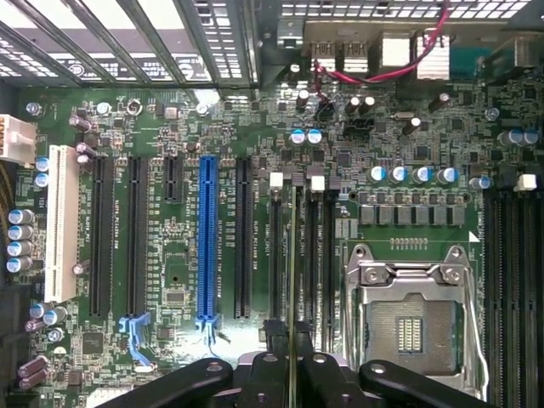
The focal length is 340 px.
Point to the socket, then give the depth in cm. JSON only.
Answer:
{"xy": [412, 319], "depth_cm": 18.9}

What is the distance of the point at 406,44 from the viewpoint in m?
0.169

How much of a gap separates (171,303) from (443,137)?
7.31 inches

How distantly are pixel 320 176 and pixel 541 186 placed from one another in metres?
0.121

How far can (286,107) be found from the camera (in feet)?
0.645

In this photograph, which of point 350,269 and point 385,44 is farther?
point 350,269

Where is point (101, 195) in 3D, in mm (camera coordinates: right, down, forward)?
(-95, -7, 187)

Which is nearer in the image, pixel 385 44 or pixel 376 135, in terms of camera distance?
pixel 385 44

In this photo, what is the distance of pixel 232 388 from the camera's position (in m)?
0.091

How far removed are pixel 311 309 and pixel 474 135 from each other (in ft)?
0.460

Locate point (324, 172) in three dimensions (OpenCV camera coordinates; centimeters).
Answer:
(3.1, -2.0, 19.4)

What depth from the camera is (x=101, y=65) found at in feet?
0.565

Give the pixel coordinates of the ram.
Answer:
(292, 293)

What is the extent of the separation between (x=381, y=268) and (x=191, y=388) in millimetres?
135

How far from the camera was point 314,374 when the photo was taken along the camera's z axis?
0.301 feet

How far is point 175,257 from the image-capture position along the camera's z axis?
0.633 ft

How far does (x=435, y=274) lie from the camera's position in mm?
189

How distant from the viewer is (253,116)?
7.72 inches
